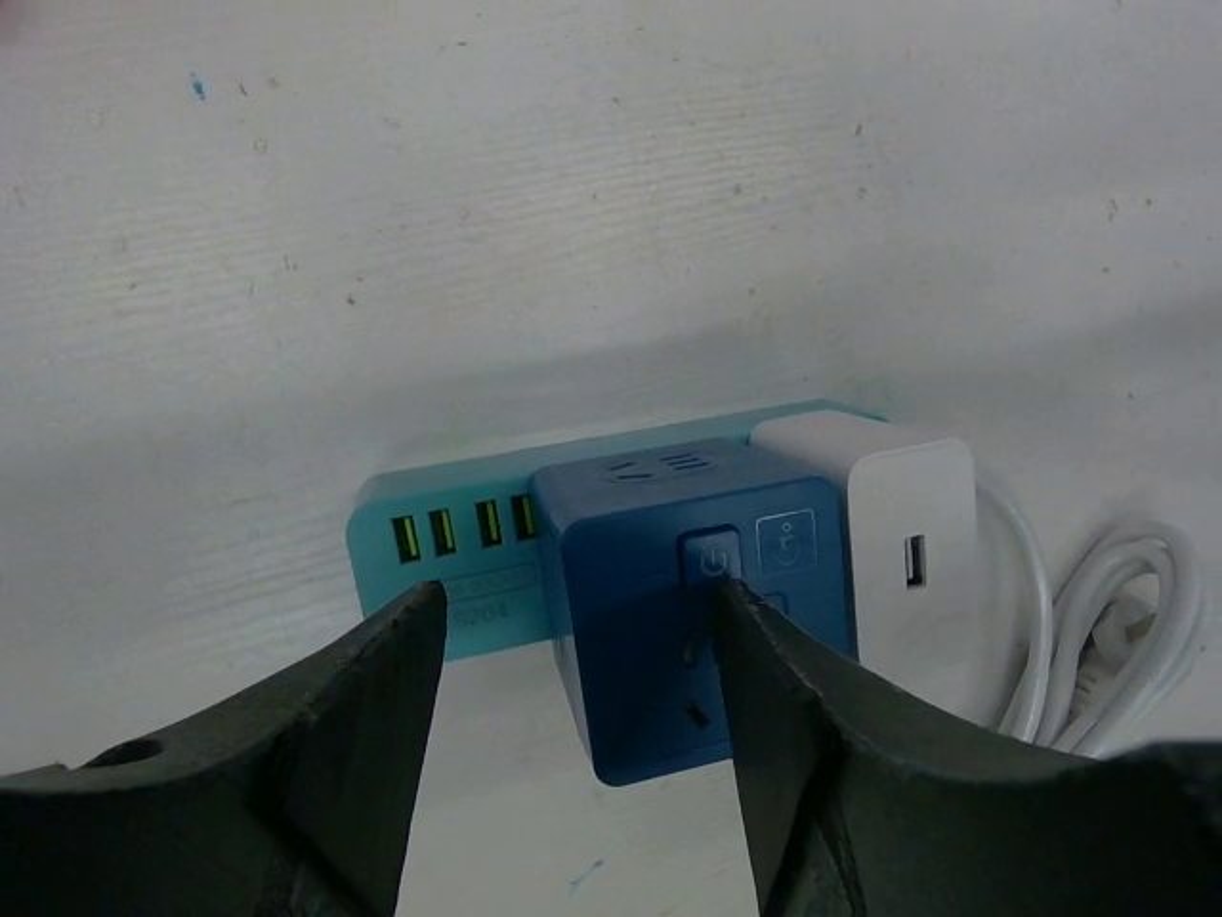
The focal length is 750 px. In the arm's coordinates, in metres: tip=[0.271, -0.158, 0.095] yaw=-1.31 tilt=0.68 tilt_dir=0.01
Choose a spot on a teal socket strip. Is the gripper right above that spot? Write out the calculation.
Teal socket strip: pixel (455, 524)
Where the gripper would land: (582, 587)
Gap right in the picture ≈ -0.025 m
Gap up in the picture ≈ -0.001 m
Picture right, in the arm's axes = (cos(yaw), sin(yaw)) = (cos(-1.31), sin(-1.31)) = (0.258, -0.966)
Picture up, in the arm's axes = (-sin(yaw), cos(yaw)) = (0.966, 0.258)
Move = gap right · picture right + gap up · picture up = -0.025 · (0.258, -0.966) + (-0.001) · (0.966, 0.258) = (-0.007, 0.024) m
Goal = tip + move = (0.271, -0.158) + (-0.007, 0.024) = (0.264, -0.134) m
Distance to move = √((-0.007)² + 0.024²) = 0.025 m
Lined up (within 0.02 m)? 0.025 ≥ 0.02, so no
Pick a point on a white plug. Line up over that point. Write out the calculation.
White plug: pixel (905, 478)
Where the gripper would land: (582, 587)
Gap right in the picture ≈ 0.070 m
Gap up in the picture ≈ 0.020 m
Picture right, in the arm's axes = (cos(yaw), sin(yaw)) = (cos(-1.31), sin(-1.31)) = (0.258, -0.966)
Picture up, in the arm's axes = (-sin(yaw), cos(yaw)) = (0.966, 0.258)
Move = gap right · picture right + gap up · picture up = 0.070 · (0.258, -0.966) + 0.020 · (0.966, 0.258) = (0.037, -0.062) m
Goal = tip + move = (0.271, -0.158) + (0.037, -0.062) = (0.308, -0.220) m
Distance to move = √(0.037² + (-0.062)²) = 0.072 m
Lined up before the move (within 0.02 m)? 0.072 ≥ 0.02, so no
